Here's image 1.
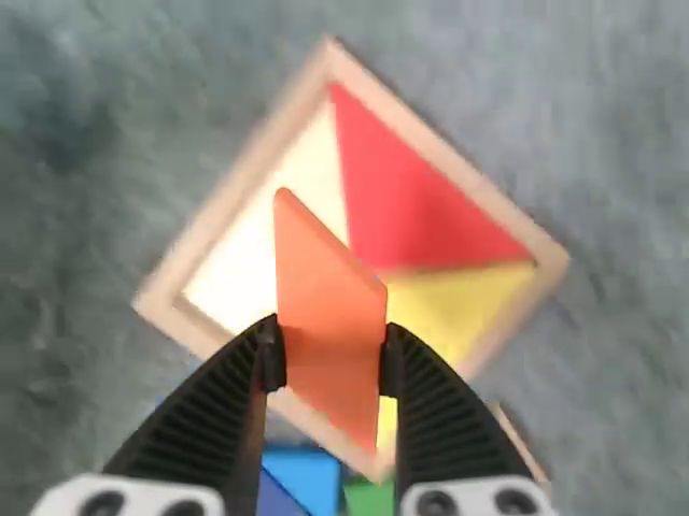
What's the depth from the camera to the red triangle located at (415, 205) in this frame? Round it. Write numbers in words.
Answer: Seven inches
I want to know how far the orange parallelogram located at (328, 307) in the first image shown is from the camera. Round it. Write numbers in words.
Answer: Five inches
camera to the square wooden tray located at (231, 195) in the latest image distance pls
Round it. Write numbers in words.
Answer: Seven inches
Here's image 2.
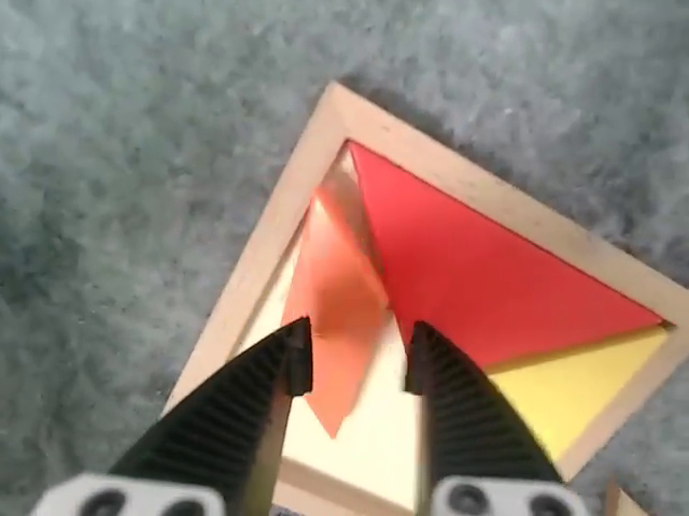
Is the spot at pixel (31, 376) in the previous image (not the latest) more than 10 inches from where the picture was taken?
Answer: No
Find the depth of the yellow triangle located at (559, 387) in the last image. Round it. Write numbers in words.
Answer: Five inches
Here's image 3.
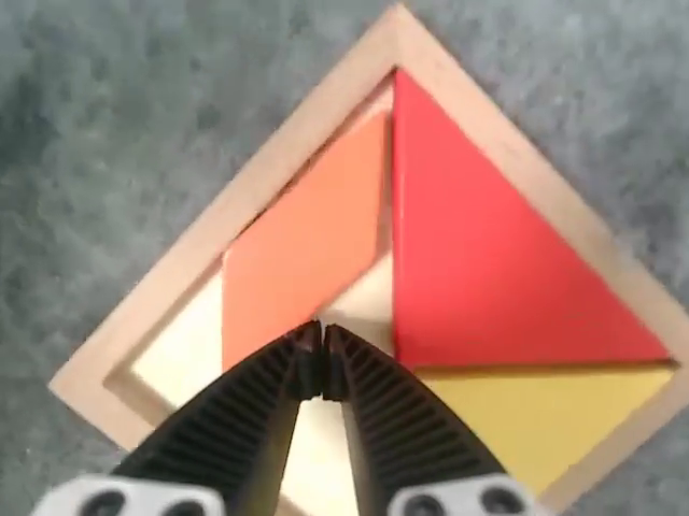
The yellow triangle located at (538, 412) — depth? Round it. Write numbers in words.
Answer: Five inches
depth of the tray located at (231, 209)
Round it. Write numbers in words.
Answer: Five inches
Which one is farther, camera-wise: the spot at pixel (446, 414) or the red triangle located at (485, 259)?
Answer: The red triangle located at (485, 259)
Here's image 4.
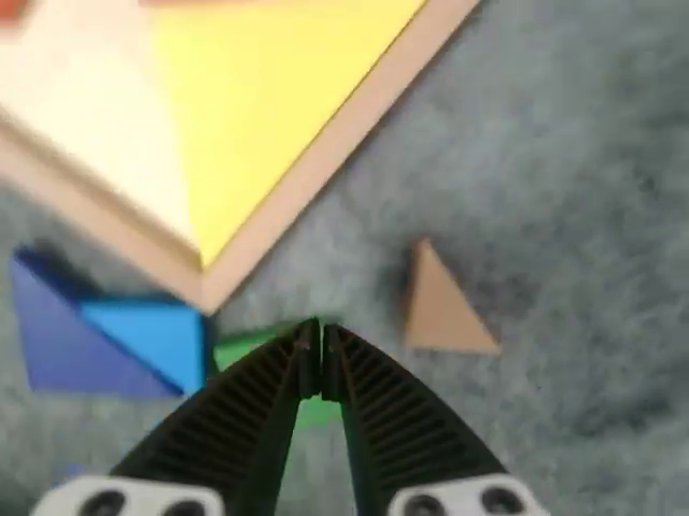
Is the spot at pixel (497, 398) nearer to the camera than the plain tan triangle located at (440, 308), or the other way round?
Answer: The plain tan triangle located at (440, 308)
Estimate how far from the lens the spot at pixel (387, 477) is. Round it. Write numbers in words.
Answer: Three inches
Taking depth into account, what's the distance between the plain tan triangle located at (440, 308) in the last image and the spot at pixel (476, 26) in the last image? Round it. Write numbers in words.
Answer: Three inches
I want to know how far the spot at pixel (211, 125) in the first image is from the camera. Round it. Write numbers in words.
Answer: Seven inches
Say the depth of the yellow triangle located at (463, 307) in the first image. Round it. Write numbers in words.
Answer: Eight inches
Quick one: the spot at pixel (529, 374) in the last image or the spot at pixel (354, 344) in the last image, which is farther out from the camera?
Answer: The spot at pixel (529, 374) in the last image
